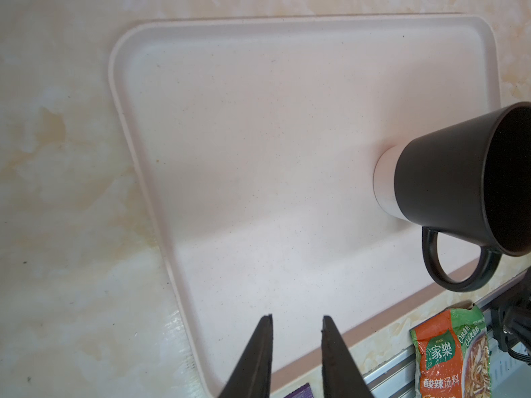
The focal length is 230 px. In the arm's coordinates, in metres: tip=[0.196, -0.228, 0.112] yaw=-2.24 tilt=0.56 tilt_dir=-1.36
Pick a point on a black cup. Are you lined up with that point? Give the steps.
Black cup: at (472, 181)
Going straight down, the gripper lands at: (254, 258)
Offset right in the picture ≈ 0.103 m
Offset up in the picture ≈ 0.056 m
Picture right, in the arm's axes = (cos(yaw), sin(yaw)) = (cos(-2.24), sin(-2.24)) = (-0.620, -0.784)
Picture up, in the arm's axes = (-sin(yaw), cos(yaw)) = (0.784, -0.620)
Move = offset right × picture right + offset up × picture up = 0.103 × (-0.620, -0.784) + 0.056 × (0.784, -0.620) = (-0.020, -0.115) m
Target = tip + move = (0.196, -0.228) + (-0.020, -0.115) = (0.176, -0.343) m
Length of the move = √((-0.020)² + (-0.115)²) = 0.117 m
Lined up (within 0.02 m)? 0.117 ≥ 0.02, so no
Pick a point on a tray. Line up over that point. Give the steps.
Tray: at (264, 111)
Going straight down, the gripper lands at: (254, 258)
Offset right in the picture ≈ 0.010 m
Offset up in the picture ≈ 0.111 m
Picture right, in the arm's axes = (cos(yaw), sin(yaw)) = (cos(-2.24), sin(-2.24)) = (-0.620, -0.784)
Picture up, in the arm's axes = (-sin(yaw), cos(yaw)) = (0.784, -0.620)
Move = offset right × picture right + offset up × picture up = 0.010 × (-0.620, -0.784) + 0.111 × (0.784, -0.620) = (0.081, -0.077) m
Target = tip + move = (0.196, -0.228) + (0.081, -0.077) = (0.277, -0.305) m
Length of the move = √(0.081² + (-0.077)²) = 0.112 m
Lined up to begin with (within 0.02 m)? 0.112 ≥ 0.02, so no
